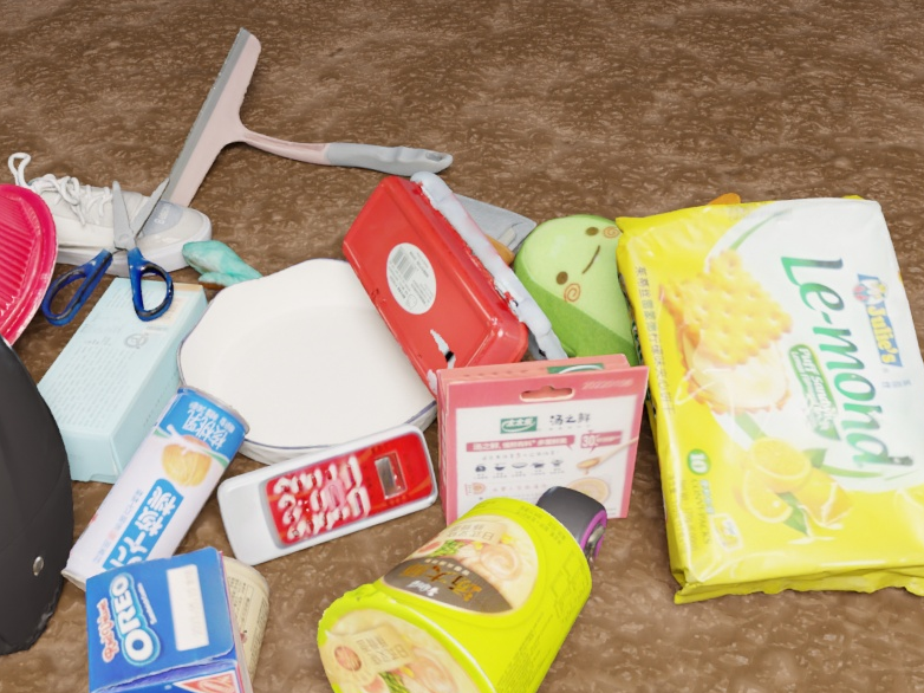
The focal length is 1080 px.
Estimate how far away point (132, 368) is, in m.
0.755
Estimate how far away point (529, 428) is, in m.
0.625
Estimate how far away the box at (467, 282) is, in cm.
74.2
